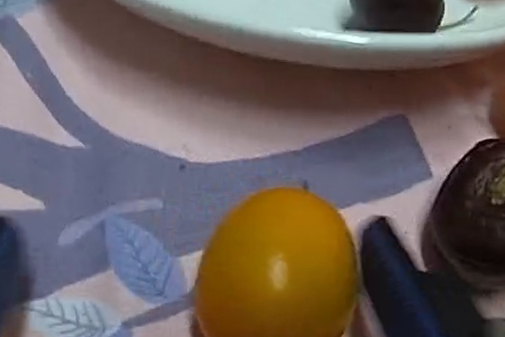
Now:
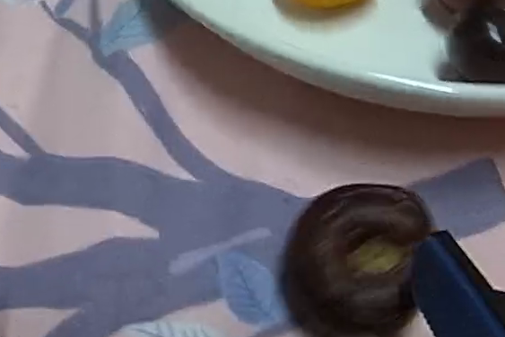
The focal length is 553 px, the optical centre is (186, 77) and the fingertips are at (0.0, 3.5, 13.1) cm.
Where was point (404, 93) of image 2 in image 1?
[303, 45]
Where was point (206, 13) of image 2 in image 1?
out of view
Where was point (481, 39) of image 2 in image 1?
out of view
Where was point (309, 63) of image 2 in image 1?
[201, 18]
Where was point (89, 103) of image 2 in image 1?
out of view
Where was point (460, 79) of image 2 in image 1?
[363, 28]
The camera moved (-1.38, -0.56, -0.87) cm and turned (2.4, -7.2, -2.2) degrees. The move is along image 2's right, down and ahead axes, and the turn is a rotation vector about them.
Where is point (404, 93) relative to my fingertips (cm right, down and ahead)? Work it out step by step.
Same point in image 1: (303, 45)
Lens distortion: too large to triangulate
Depth ≈ 14.0 cm
Right of the camera ≈ 5.9 cm
Down from the camera ≈ 0.4 cm
From the fingertips = (right, down, depth) - fingertips = (5.9, 0.4, 14.0) - (0.0, 3.5, 13.1) = (5.9, -3.1, 0.9) cm
Is that point where the fingertips would close? no
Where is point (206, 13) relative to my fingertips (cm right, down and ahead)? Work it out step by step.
Same point in image 1: out of view, so can't triangulate
Depth ≈ 17.0 cm
Right of the camera = (x - centre x) · depth / focal length = (206 - 186) · 17.0 / 553 = 0.6 cm
Down from the camera = (y - centre y) · depth / focal length = (13 - 77) · 17.0 / 553 = -2.0 cm
From the fingertips = (right, down, depth) - fingertips = (0.6, -2.0, 17.0) - (0.0, 3.5, 13.1) = (0.6, -5.5, 3.9) cm
Is that point where the fingertips would close? no
